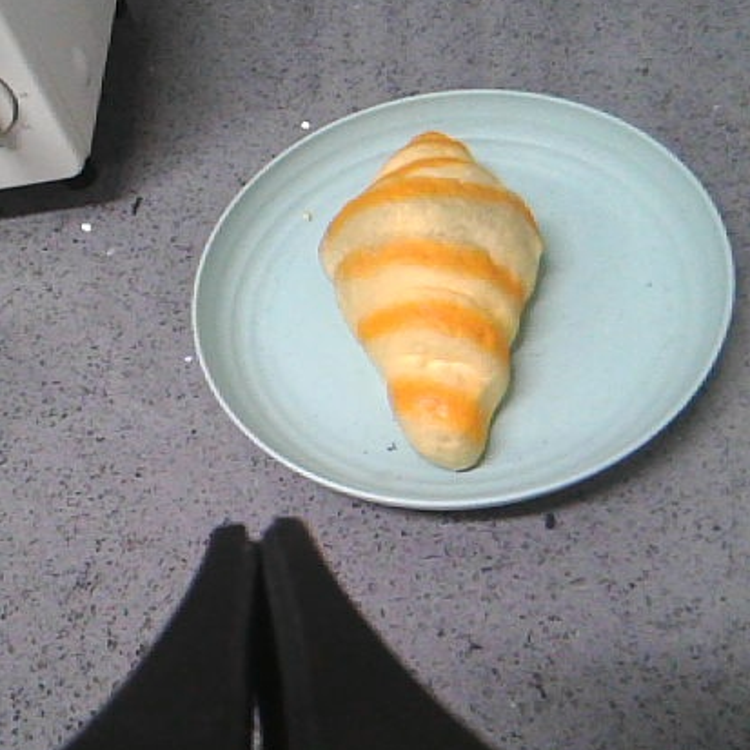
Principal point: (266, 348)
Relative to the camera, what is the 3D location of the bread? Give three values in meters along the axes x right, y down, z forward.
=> 0.059, -0.033, 0.321
